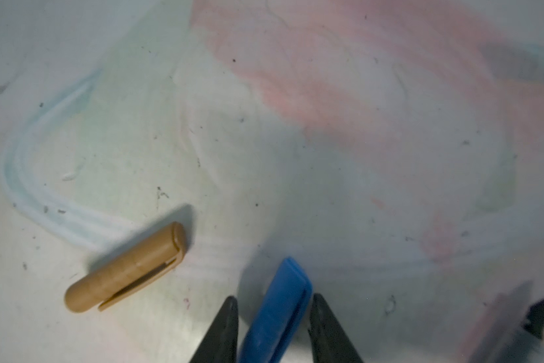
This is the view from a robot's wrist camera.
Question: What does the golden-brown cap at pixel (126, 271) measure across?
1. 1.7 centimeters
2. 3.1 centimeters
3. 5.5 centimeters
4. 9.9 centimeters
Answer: 1.

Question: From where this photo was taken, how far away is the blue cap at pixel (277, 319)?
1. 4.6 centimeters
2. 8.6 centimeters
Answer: 2.

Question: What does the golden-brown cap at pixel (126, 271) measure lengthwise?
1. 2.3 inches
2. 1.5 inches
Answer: 1.

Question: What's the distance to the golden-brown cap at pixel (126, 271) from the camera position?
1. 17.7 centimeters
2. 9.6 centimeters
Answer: 2.

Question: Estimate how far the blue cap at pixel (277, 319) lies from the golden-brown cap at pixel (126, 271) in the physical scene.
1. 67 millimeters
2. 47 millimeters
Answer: 1.

